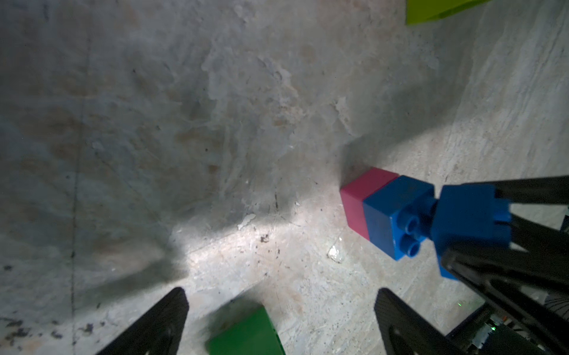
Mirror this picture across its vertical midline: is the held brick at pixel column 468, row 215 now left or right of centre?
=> left
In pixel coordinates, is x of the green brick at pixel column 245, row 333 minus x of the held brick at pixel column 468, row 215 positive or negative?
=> negative
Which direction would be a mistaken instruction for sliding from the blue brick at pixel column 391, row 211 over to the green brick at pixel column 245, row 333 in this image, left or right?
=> right
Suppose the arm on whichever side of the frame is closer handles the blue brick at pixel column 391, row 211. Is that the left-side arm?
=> no
